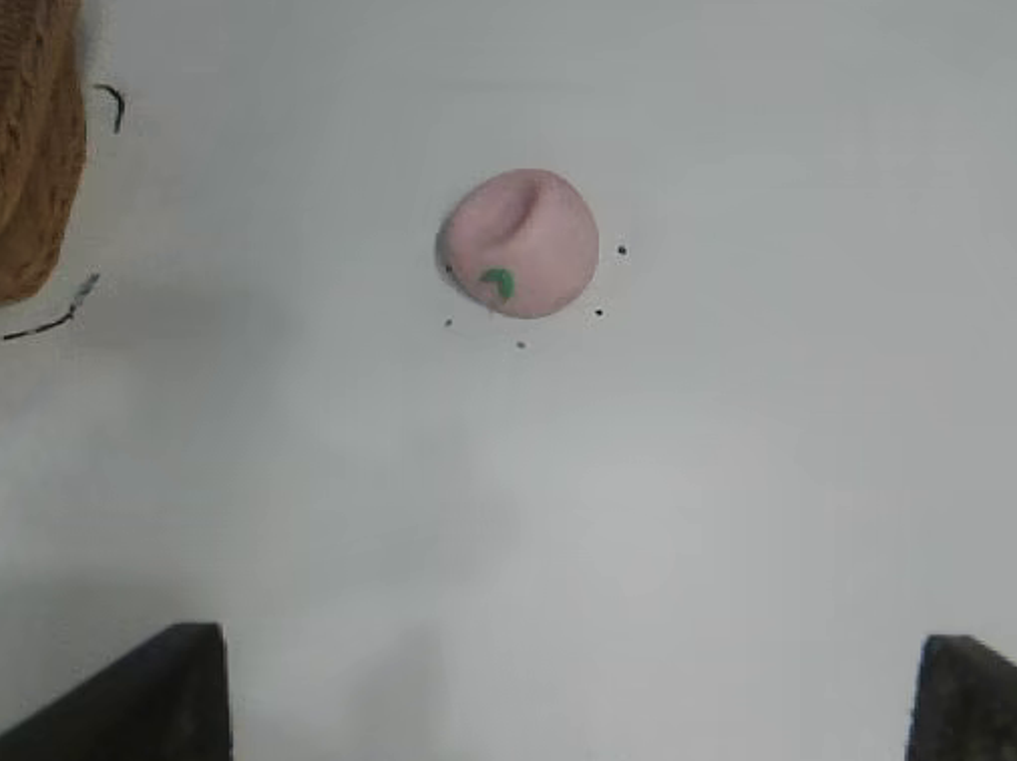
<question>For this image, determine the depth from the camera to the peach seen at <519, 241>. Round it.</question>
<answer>42 centimetres</answer>
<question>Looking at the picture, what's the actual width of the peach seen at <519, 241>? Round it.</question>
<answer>6 centimetres</answer>
